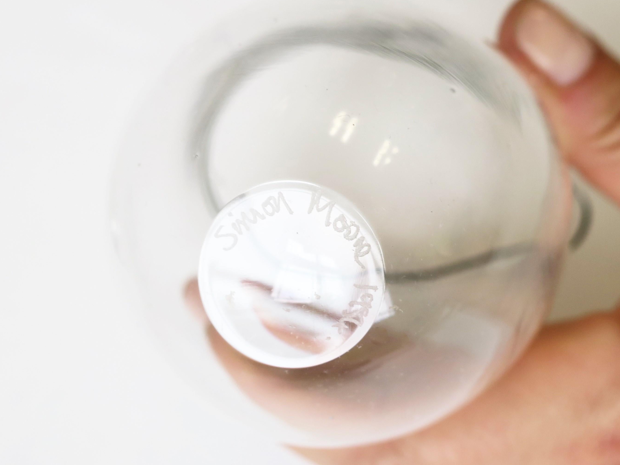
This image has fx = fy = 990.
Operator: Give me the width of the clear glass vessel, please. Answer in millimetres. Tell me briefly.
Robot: The clear glass vessel has a width of 83 millimetres.
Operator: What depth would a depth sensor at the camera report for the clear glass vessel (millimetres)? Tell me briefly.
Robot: The distance from the camera to the clear glass vessel is 169 millimetres.
